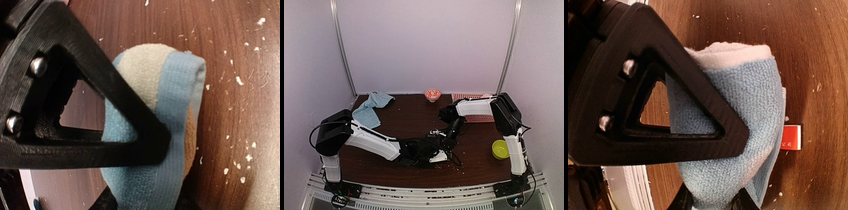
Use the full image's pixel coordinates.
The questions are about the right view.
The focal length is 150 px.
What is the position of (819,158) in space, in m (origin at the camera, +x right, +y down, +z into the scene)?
(0.066, 0.033, 0.069)

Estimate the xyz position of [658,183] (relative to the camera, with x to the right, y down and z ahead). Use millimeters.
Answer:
(-76, 116, 187)

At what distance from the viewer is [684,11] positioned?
0.14 meters

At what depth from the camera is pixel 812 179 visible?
0.230 feet

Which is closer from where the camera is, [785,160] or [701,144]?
[701,144]

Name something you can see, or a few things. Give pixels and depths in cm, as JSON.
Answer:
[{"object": "red tag", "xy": [791, 137], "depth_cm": 8.0}]

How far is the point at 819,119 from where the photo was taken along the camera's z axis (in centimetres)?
7.0

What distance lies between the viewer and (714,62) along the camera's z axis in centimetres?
6.4

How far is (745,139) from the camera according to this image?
70mm

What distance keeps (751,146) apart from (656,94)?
0.459ft

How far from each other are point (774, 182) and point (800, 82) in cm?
6.8

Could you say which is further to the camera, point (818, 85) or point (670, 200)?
point (670, 200)

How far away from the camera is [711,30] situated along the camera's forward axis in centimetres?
11.8

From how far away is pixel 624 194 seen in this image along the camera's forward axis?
32.7 centimetres

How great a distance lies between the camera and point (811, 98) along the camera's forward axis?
7.3cm

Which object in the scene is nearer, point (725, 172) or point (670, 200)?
point (725, 172)

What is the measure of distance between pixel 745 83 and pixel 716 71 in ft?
0.05
